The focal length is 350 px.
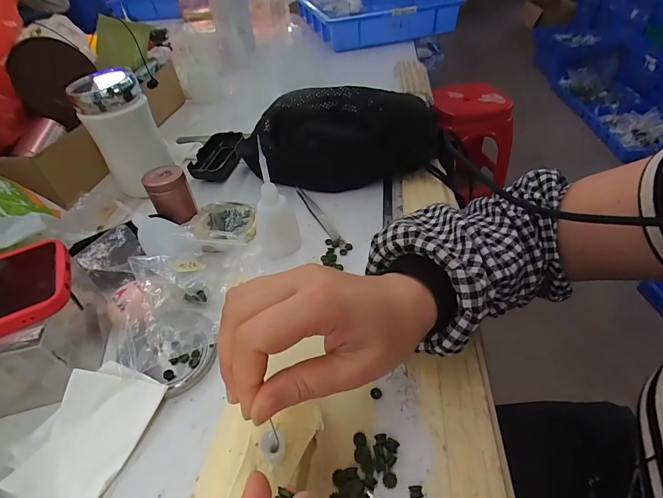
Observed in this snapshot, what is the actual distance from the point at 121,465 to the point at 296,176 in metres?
0.333

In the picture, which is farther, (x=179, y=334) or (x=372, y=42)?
(x=372, y=42)

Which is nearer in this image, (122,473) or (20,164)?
(122,473)

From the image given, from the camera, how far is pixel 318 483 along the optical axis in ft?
0.748

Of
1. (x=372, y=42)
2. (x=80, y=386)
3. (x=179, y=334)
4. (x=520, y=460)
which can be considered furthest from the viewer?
(x=372, y=42)

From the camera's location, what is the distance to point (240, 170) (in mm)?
523

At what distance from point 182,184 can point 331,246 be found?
0.183m

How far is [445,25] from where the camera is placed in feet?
3.089

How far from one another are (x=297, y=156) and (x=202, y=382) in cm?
26.7

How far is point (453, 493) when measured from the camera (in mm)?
217

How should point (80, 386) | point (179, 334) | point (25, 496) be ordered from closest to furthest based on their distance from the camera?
1. point (25, 496)
2. point (80, 386)
3. point (179, 334)

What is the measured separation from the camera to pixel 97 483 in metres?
0.228

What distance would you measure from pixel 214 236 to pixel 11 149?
29.7 centimetres

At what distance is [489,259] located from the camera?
0.252 metres

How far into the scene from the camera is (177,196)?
15.82 inches

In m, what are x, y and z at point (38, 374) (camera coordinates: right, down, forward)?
(-0.210, 0.090, 0.252)

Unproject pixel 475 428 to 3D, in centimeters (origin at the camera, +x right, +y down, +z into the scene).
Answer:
(9.9, 12.3, 24.2)

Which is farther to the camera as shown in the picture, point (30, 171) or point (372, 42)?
point (372, 42)

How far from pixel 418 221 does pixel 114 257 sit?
29.5cm

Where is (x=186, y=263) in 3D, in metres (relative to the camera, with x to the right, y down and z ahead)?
(-0.137, 0.014, 0.334)

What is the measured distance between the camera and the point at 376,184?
1.521ft

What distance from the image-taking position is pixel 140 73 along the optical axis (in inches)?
23.10

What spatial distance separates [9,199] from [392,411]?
41.3cm
